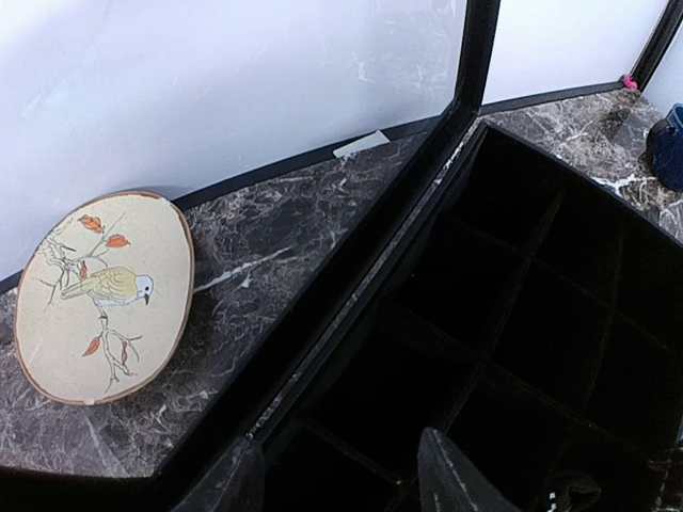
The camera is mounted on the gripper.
depth from camera for the cream oval plate at (105, 297)
Use centimetres.
27 cm.

Say the depth of the spot at (249, 52). Use centimetres.
26 cm.

Check whether the distance from the camera to the spot at (308, 63) exceeds 50 cm. (yes/no)
No.

Report the point-to-point distance between the cream oval plate at (105, 297) and the spot at (249, 52). Use centimetres.
24 cm.

How far off is the spot at (226, 77) from whoever took this picture (centimetres)?
27 cm.

